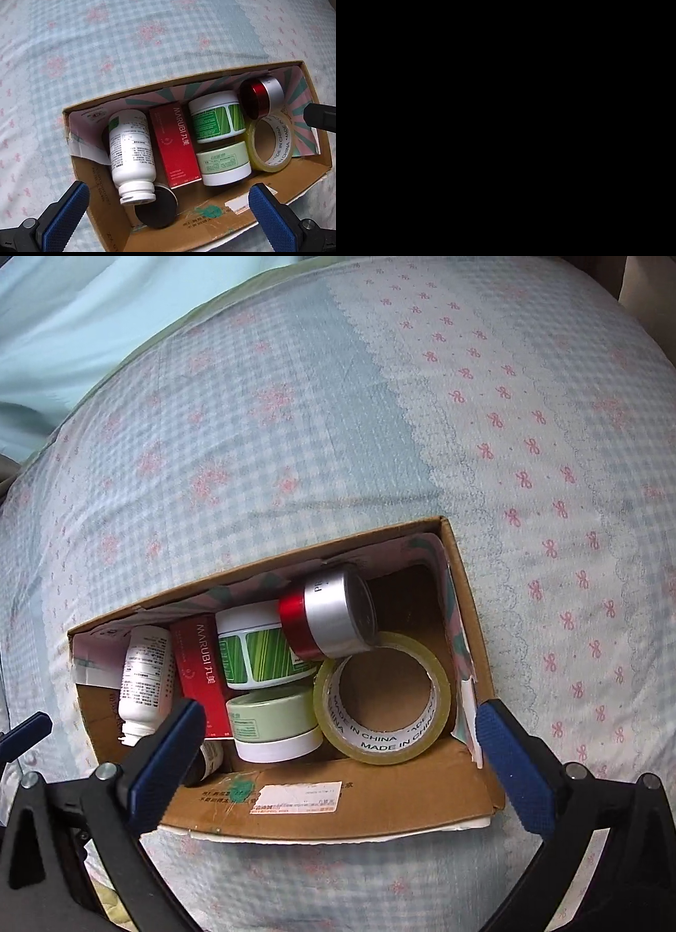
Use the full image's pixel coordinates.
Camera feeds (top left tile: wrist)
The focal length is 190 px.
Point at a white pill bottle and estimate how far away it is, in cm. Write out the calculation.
Pixel: (131, 154)
Edge pixels: (110, 160), (153, 154)
Size in pixels = √((153 − 110)² + (160 − 154)²) = 43 px
Actual size ≈ 4.7 cm
Depth = focal length × actual size / size in pixels = 190 × 4.7 / 43 = 20.8 cm
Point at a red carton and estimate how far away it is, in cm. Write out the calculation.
Pixel: (176, 145)
Edge pixels: (158, 149), (191, 140)
Size in pixels = √((191 − 158)² + (149 − 140)²) = 34 px
Actual size ≈ 4.2 cm
Depth = focal length × actual size / size in pixels = 190 × 4.2 / 34 = 23.5 cm
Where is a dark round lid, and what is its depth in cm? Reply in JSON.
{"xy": [159, 212], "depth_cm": 21.2}
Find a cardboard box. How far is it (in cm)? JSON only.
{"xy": [231, 218], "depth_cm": 19.1}
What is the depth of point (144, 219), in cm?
21.0
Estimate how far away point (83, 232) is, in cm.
23.9
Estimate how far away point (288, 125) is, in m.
0.258
